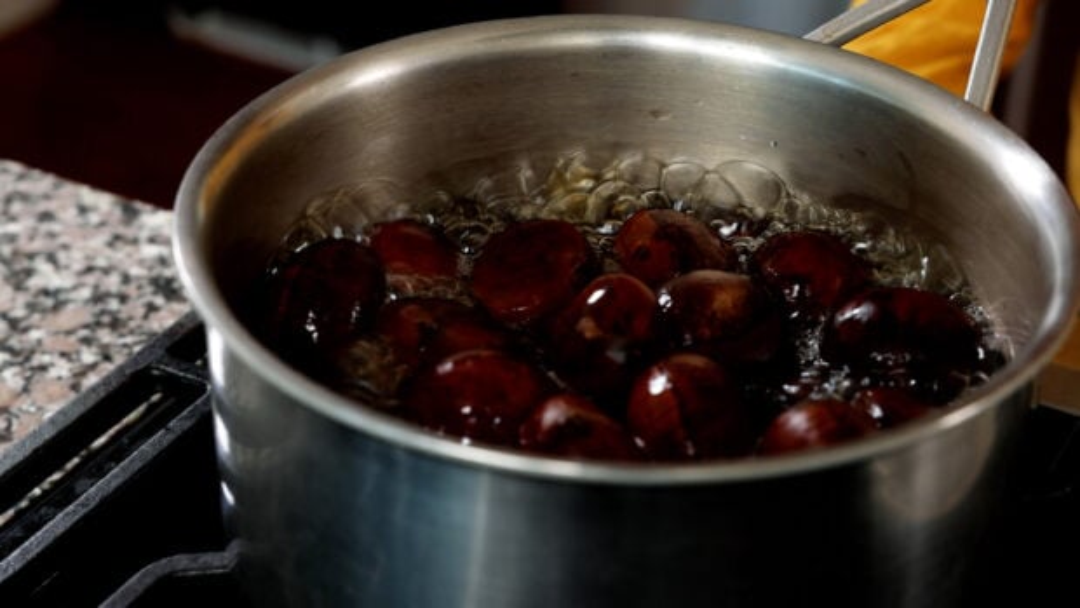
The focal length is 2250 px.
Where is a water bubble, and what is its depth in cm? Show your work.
Pixel: (753, 185)
Endpoints: (722, 164), (781, 201)
Size in pixels = sqrt((781 - 722)^2 + (201 - 164)^2) = 70 px
Real size: about 1.7 cm
Depth = focal length * real size / size in pixels = 2250 * 1.7 / 70 = 54.6 cm
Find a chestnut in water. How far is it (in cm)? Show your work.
Pixel: (906, 340)
Endpoints: (826, 323), (981, 358)
Size in pixels = sqrt((981 - 826)^2 + (358 - 323)^2) = 159 px
Real size: about 3.4 cm
Depth = focal length * real size / size in pixels = 2250 * 3.4 / 159 = 48.1 cm
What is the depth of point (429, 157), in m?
0.551
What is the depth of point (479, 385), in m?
0.446
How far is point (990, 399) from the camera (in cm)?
41.1
